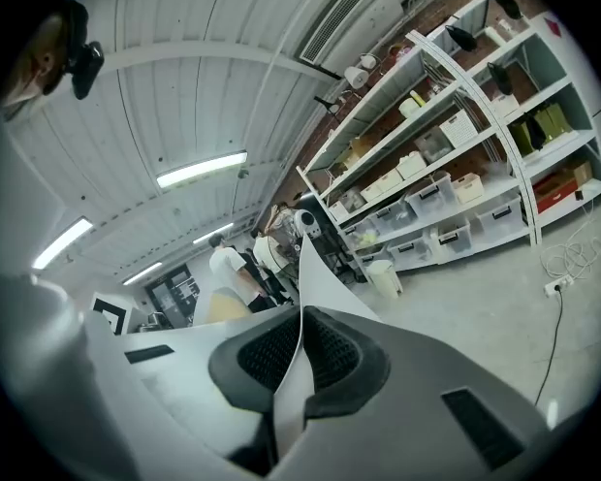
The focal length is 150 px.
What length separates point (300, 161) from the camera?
297.9cm

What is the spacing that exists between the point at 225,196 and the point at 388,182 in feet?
11.82

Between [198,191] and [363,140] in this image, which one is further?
[198,191]

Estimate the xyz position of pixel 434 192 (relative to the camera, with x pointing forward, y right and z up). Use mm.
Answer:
(997, 1195, 423)

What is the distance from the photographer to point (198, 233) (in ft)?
13.26

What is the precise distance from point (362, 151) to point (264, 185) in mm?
3364

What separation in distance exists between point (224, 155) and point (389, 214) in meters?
2.29

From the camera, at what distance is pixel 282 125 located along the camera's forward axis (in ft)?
7.55

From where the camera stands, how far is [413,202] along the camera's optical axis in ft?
3.83

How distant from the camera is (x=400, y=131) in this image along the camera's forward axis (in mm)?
1038

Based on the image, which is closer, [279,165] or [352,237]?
[352,237]

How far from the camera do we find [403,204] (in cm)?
138.8

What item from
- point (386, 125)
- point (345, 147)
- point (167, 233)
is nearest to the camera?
point (386, 125)

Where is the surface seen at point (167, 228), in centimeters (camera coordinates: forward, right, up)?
(291.5, -332.1, 29.0)

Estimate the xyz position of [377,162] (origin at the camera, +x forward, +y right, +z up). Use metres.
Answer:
(1.836, 1.122, 1.135)

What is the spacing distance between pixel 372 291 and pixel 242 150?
284.3 cm

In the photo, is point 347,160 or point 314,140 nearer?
point 347,160

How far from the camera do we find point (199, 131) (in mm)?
1472

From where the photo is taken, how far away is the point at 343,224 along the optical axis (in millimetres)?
2200

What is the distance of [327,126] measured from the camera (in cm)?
214.1

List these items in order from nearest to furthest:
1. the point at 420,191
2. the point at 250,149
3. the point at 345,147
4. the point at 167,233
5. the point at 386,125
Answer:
the point at 420,191 → the point at 386,125 → the point at 345,147 → the point at 250,149 → the point at 167,233

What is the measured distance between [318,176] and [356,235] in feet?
5.08

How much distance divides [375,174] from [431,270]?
1.55m
